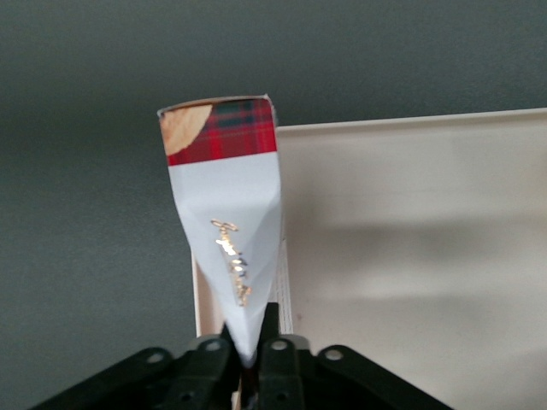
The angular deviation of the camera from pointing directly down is 3°.
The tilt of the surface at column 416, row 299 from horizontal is 0°.
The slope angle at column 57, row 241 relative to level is 0°.
